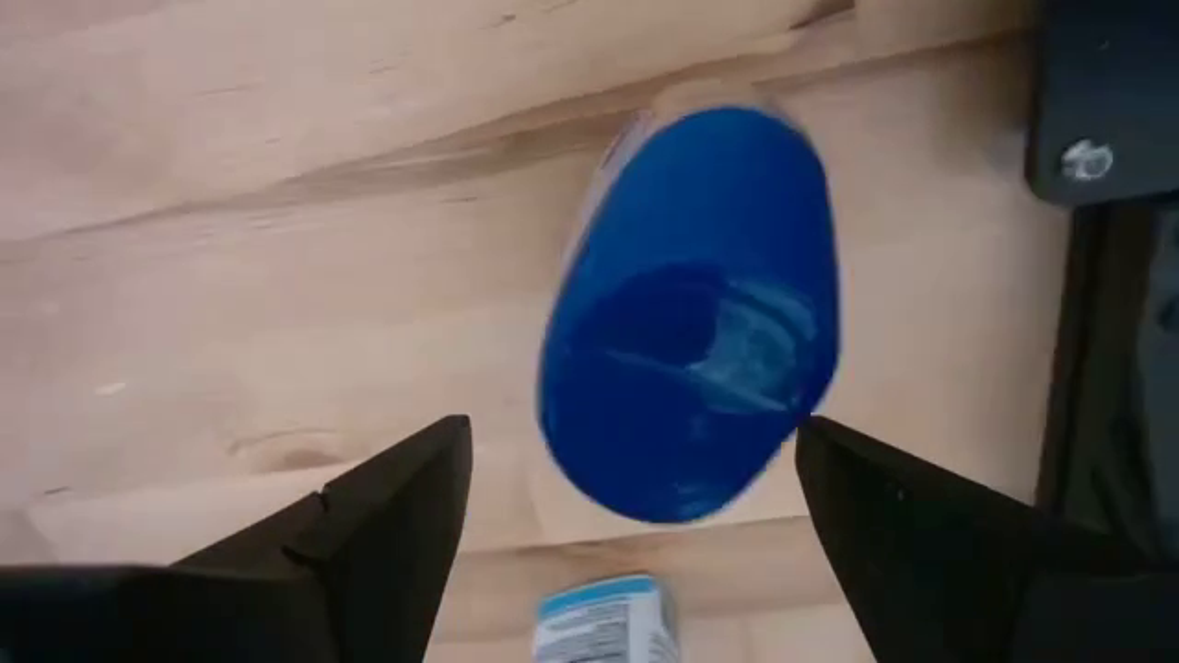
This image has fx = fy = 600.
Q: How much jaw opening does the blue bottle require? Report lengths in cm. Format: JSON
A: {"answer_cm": 4.1}
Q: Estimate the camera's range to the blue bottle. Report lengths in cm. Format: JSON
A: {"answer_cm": 8.1}
